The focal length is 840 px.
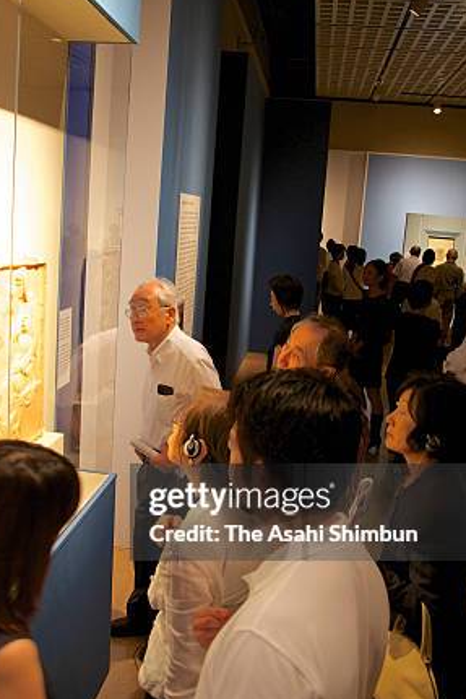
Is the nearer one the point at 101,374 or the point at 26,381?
the point at 26,381

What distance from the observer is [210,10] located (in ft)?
17.5

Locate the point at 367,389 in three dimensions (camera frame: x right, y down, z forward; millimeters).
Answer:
(1094, 323, 6841)

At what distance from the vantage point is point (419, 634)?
2251mm

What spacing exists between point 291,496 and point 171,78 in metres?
3.43

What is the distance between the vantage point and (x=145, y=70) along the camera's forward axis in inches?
164

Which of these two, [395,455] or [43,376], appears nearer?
[43,376]

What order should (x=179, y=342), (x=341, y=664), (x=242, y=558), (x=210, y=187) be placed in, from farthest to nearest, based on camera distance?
(x=210, y=187)
(x=179, y=342)
(x=242, y=558)
(x=341, y=664)

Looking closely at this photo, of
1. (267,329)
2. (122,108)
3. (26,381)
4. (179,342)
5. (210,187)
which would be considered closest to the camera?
(26,381)

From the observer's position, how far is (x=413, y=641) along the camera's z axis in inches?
87.2

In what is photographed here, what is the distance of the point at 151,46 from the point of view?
413 centimetres

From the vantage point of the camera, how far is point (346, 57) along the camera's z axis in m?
9.09

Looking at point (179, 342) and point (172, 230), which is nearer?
point (179, 342)

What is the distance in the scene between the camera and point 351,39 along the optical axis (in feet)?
26.6

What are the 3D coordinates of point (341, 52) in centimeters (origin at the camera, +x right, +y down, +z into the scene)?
(114, -312, 883)

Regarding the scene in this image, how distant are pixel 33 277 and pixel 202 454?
76 centimetres

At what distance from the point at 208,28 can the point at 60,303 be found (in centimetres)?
330

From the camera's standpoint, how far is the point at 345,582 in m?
1.24

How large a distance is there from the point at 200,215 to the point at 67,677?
12.5 feet

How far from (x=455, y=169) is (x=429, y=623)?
11598 mm

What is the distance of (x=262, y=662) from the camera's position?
1.10 meters

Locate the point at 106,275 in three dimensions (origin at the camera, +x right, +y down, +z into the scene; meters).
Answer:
(-0.44, -0.26, 2.92)

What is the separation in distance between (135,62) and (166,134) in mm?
378
